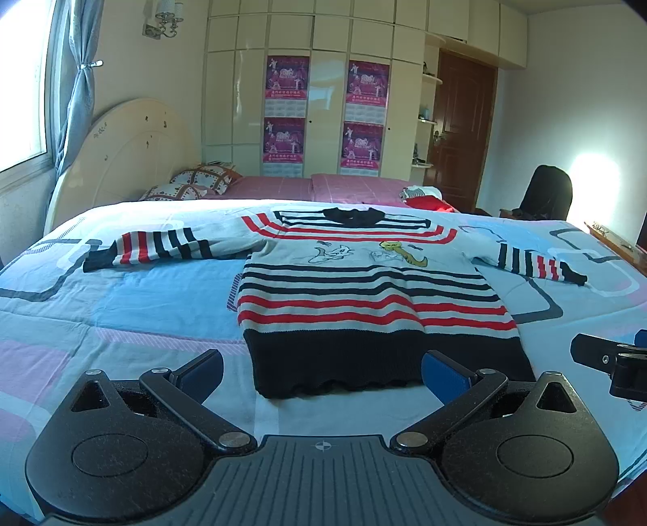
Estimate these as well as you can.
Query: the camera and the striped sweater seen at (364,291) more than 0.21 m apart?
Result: Yes
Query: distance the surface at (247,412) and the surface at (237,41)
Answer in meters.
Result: 3.042 m
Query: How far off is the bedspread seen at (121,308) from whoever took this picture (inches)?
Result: 14.8 in
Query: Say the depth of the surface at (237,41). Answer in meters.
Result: 2.047 m
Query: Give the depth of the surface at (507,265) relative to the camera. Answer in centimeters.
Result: 56.9 cm
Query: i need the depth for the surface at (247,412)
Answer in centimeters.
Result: 26.2 cm
